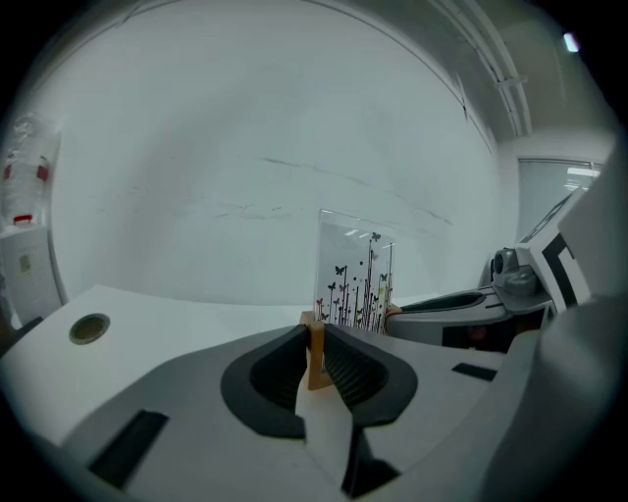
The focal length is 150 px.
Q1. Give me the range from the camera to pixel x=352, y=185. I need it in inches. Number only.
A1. 17.4

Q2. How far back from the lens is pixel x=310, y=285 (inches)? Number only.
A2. 18.5

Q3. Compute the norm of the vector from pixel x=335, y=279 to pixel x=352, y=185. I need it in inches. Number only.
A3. 16.3

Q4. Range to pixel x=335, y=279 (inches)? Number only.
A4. 4.6

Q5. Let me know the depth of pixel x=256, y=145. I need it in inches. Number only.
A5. 13.1

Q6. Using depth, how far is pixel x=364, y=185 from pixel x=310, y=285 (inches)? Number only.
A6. 14.8

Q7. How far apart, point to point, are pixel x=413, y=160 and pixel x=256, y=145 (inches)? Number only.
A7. 23.7

